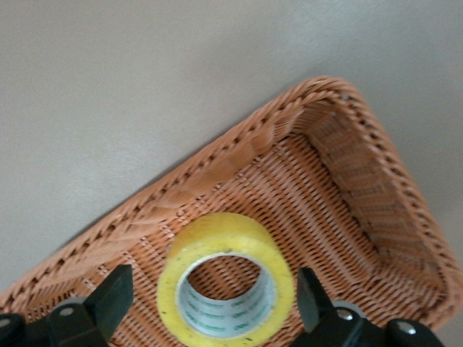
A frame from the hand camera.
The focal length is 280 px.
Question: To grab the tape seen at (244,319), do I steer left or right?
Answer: Easy: right.

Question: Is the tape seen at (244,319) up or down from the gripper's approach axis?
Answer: You'd move down.

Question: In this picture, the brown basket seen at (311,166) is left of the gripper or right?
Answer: Looks like right.

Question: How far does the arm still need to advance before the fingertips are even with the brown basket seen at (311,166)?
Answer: Close to 111 mm.

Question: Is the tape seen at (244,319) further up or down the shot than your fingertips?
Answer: In the shot, the tape seen at (244,319) appears further down.

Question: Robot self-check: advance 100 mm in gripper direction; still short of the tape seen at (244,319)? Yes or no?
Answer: No.

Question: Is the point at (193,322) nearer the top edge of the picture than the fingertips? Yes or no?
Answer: No.

